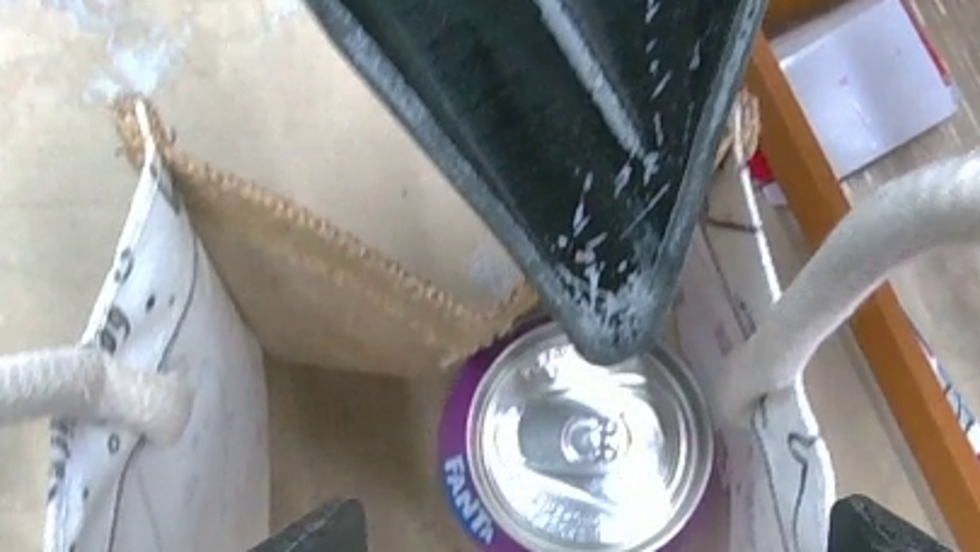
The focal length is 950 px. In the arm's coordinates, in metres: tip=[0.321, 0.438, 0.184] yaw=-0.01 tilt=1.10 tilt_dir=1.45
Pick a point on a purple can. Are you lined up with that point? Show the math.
Purple can: pixel (574, 461)
Spot straight below the gripper: (549, 539)
Error right in the image ≈ 0.005 m
Error up in the image ≈ 0.017 m
Image right, in the arm's axes = (cos(yaw), sin(yaw)) = (cos(-0.01), sin(-0.01)) = (1.000, -0.010)
Image up, in the arm's axes = (-sin(yaw), cos(yaw)) = (0.010, 1.000)
Move = error right × image right + error up × image up = 0.005 × (1.000, -0.010) + 0.017 × (0.010, 1.000) = (0.005, 0.017) m
Goal = tip + move = (0.321, 0.438) + (0.005, 0.017) = (0.326, 0.455) m
Length of the move = √(0.005² + 0.017²) = 0.018 m
Lined up (within 0.02 m)? 0.018 < 0.02, so yes
